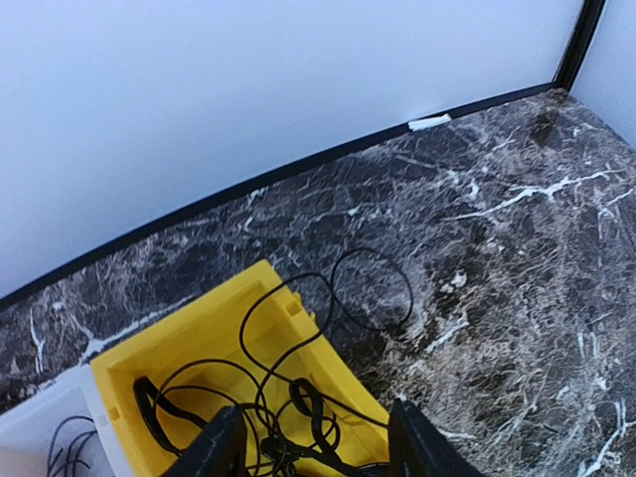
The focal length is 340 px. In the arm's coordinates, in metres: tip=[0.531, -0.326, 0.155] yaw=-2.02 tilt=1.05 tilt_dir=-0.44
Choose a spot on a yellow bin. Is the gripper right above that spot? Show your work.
Yellow bin: pixel (200, 332)
Going straight down, the gripper lands at: (320, 436)
Offset right in the image ~ -0.068 m
Offset up in the image ~ 0.055 m
Image right, in the arm's axes = (cos(yaw), sin(yaw)) = (cos(-2.02), sin(-2.02)) = (-0.434, -0.901)
Image up, in the arm's axes = (-sin(yaw), cos(yaw)) = (0.901, -0.434)
Move = offset right * image right + offset up * image up = -0.068 * (-0.434, -0.901) + 0.055 * (0.901, -0.434) = (0.079, 0.037) m
New position = tip + move = (0.531, -0.326) + (0.079, 0.037) = (0.610, -0.289) m
Distance to move = sqrt(0.079**2 + 0.037**2) = 0.087 m
Lined up (within 0.02 m)? 0.087 >= 0.02, so no
